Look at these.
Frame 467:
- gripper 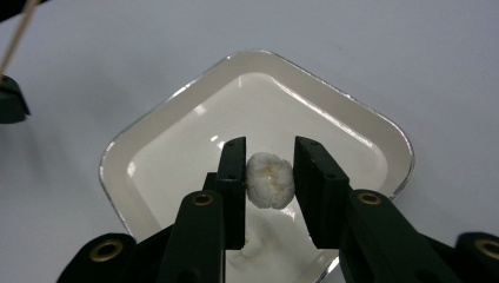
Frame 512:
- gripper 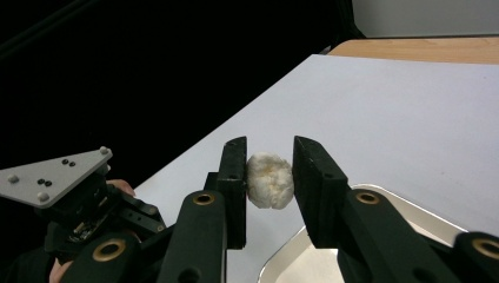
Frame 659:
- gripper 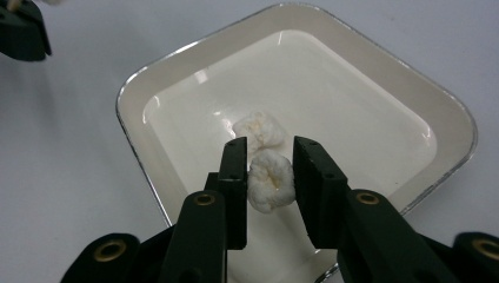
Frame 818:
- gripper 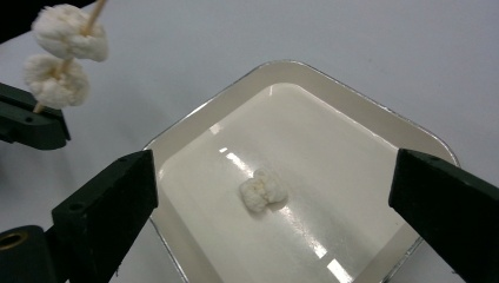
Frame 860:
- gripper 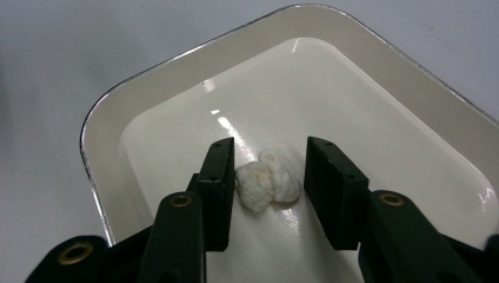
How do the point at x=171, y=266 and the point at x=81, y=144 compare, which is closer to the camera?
point at x=171, y=266
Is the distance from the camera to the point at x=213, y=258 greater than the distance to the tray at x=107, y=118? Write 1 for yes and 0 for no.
0
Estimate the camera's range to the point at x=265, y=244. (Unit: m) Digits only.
0.100
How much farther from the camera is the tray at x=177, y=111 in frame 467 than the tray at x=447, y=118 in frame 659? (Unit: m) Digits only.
0.064
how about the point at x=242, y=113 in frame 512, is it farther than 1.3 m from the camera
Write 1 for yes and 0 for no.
0
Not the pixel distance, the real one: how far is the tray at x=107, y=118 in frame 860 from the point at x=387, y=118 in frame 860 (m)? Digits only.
0.137
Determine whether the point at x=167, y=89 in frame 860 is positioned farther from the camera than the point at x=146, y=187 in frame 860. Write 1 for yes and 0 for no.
1
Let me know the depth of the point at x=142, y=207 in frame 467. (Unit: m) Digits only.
0.163
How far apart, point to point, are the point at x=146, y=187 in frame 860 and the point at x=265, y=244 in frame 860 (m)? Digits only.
0.058
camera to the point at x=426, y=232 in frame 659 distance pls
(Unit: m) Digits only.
0.114
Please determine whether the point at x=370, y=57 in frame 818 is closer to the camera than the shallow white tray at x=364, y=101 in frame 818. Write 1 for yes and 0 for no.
0
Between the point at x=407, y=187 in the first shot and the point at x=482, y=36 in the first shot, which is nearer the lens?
point at x=407, y=187 in the first shot
